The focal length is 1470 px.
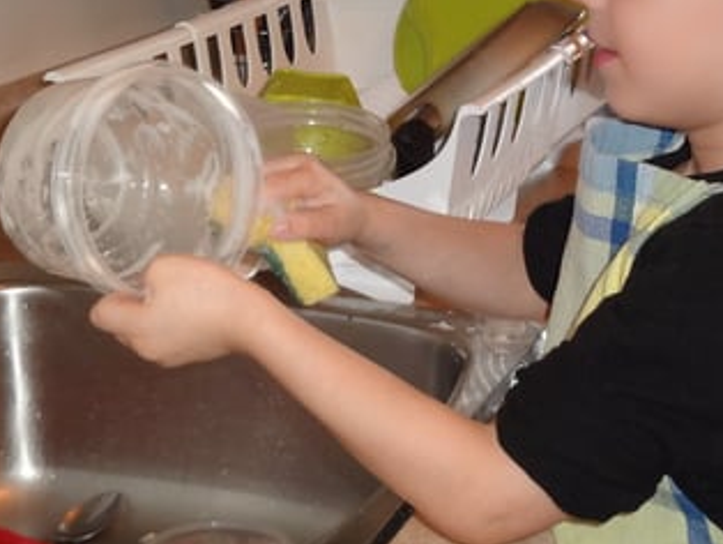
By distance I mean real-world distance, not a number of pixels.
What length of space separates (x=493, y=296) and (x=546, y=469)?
37cm

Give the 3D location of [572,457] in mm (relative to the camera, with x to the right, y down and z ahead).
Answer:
(107, 94, 756)

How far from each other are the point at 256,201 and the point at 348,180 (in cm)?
35

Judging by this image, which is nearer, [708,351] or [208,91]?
[708,351]

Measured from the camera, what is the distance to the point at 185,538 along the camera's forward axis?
121 centimetres

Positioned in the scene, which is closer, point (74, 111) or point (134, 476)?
point (74, 111)

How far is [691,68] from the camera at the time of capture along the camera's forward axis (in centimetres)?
83

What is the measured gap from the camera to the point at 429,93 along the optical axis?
140cm

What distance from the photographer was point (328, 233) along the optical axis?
1.01 meters

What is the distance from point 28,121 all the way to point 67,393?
436 millimetres

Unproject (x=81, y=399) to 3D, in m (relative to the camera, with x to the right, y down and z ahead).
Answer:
(-0.25, 0.11, 1.29)

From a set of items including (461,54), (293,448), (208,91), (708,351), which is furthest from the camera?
(461,54)

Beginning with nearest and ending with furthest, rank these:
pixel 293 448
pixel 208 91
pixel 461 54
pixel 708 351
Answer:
pixel 708 351, pixel 208 91, pixel 293 448, pixel 461 54

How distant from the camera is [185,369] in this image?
4.12ft

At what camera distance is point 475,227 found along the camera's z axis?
113 cm

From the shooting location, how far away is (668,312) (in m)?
0.76

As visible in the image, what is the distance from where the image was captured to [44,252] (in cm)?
90

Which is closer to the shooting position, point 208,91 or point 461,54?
point 208,91

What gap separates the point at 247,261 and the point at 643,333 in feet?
1.09

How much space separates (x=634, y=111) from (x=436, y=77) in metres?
0.59

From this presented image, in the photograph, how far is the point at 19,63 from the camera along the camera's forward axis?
1.53 metres

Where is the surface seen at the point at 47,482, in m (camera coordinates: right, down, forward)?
(-0.28, 0.18, 1.29)

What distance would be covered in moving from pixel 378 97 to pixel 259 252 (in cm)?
74
